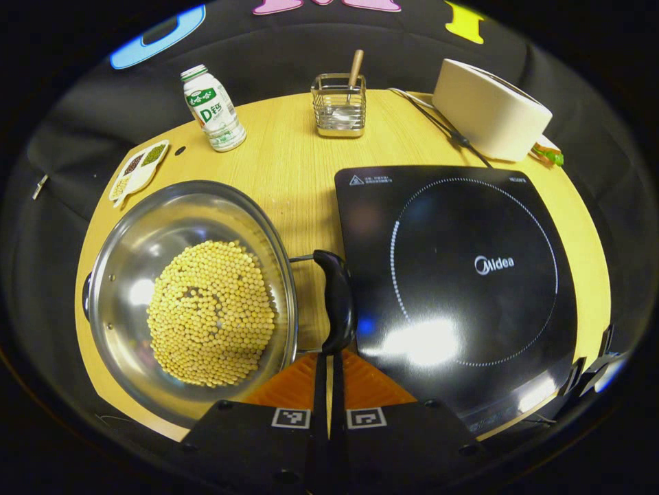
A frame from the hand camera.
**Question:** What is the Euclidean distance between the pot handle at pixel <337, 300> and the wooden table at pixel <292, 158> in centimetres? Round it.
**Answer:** 25 centimetres

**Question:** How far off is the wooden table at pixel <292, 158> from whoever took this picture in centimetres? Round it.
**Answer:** 29 centimetres

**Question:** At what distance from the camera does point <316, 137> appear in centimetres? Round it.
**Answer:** 31 centimetres

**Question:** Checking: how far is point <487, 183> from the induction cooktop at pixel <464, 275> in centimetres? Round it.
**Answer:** 12 centimetres

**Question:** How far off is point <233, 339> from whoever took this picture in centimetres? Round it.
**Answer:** 18 centimetres

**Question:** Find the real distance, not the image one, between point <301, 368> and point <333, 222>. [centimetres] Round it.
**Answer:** 17 centimetres

